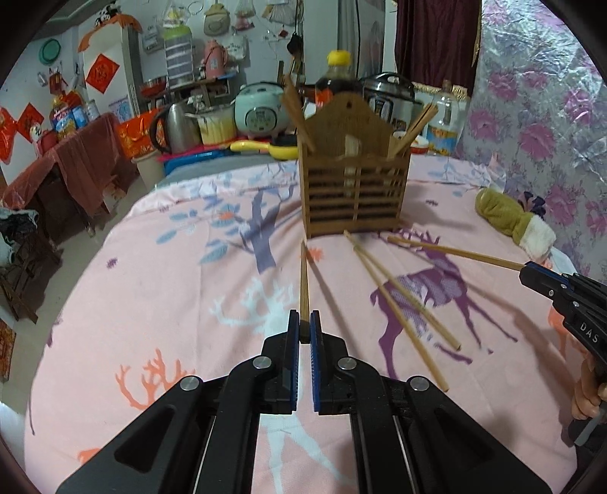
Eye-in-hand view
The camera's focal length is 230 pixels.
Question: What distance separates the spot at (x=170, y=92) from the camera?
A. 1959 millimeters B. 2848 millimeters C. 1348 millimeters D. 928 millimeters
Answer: C.

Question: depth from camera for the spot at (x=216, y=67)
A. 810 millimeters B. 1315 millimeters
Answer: B.

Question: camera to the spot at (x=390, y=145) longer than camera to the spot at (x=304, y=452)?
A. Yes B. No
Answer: A.

